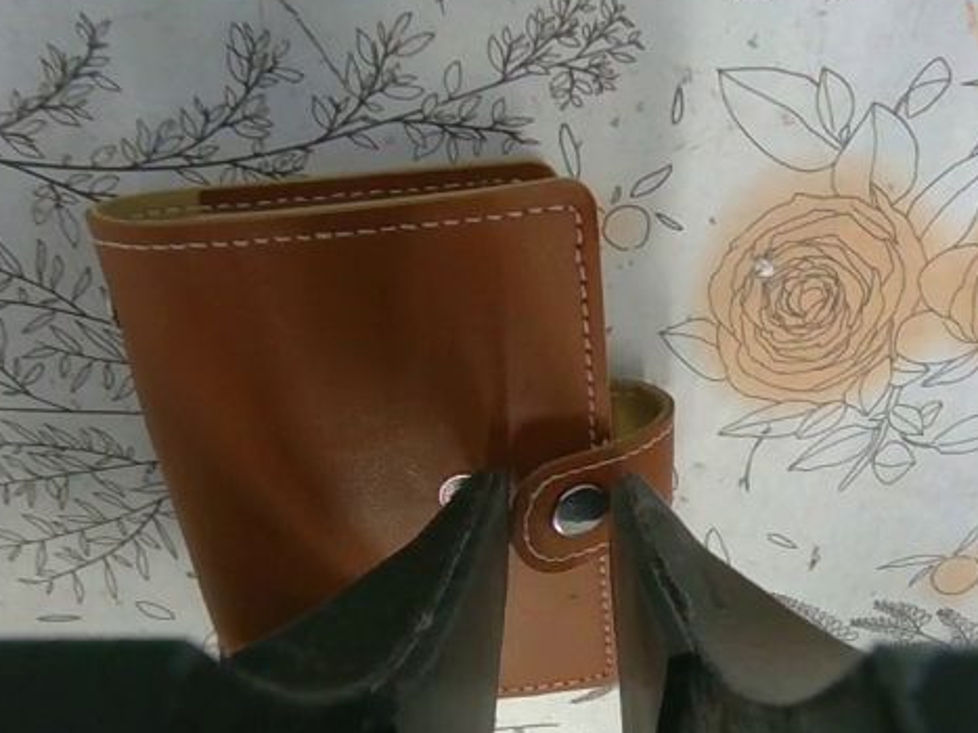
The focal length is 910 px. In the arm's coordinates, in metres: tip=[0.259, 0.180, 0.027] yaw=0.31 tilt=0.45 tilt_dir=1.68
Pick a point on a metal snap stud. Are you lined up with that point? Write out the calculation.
Metal snap stud: pixel (583, 507)
Spot straight below the gripper: (558, 492)
Offset right in the image: about 0.005 m
Offset up in the image: about -0.004 m
Image right, in the arm's axes = (cos(yaw), sin(yaw)) = (cos(0.31), sin(0.31)) = (0.952, 0.305)
Image up, in the arm's axes = (-sin(yaw), cos(yaw)) = (-0.305, 0.952)
Move = offset right * image right + offset up * image up = 0.005 * (0.952, 0.305) + (-0.004) * (-0.305, 0.952) = (0.006, -0.002) m
Goal = tip + move = (0.259, 0.180) + (0.006, -0.002) = (0.265, 0.178) m
Length of the move = sqrt(0.006^2 + (-0.002)^2) = 0.006 m
Lined up (within 0.02 m)? 0.006 < 0.02, so yes
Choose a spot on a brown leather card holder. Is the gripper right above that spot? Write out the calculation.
Brown leather card holder: pixel (361, 315)
Spot straight below the gripper: (558, 492)
Offset right in the image: about -0.029 m
Offset up in the image: about 0.032 m
Image right, in the arm's axes = (cos(yaw), sin(yaw)) = (cos(0.31), sin(0.31)) = (0.952, 0.305)
Image up, in the arm's axes = (-sin(yaw), cos(yaw)) = (-0.305, 0.952)
Move = offset right * image right + offset up * image up = -0.029 * (0.952, 0.305) + 0.032 * (-0.305, 0.952) = (-0.037, 0.022) m
Goal = tip + move = (0.259, 0.180) + (-0.037, 0.022) = (0.222, 0.202) m
Length of the move = sqrt((-0.037)^2 + 0.022^2) = 0.043 m
Lined up (within 0.02 m)? 0.043 >= 0.02, so no
